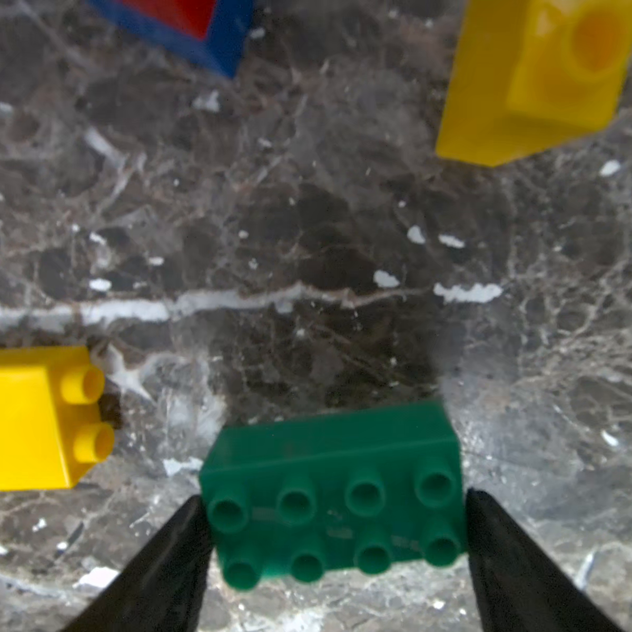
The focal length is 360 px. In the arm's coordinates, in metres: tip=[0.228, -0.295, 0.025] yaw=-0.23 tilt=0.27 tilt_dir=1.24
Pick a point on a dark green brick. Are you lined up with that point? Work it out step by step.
Dark green brick: at (329, 465)
Where the gripper would land: (333, 507)
Gap right in the picture ≈ -0.002 m
Gap up in the picture ≈ 0.017 m
Picture right, in the arm's axes = (cos(yaw), sin(yaw)) = (cos(-0.23), sin(-0.23)) = (0.974, -0.228)
Picture up, in the arm's axes = (-sin(yaw), cos(yaw)) = (0.228, 0.974)
Move = gap right × picture right + gap up × picture up = -0.002 × (0.974, -0.228) + 0.017 × (0.228, 0.974) = (0.002, 0.017) m
New position = tip + move = (0.228, -0.295) + (0.002, 0.017) = (0.230, -0.278) m
Distance to move = √(0.002² + 0.017²) = 0.017 m
Lined up (within 0.02 m)? 0.017 < 0.02, so yes
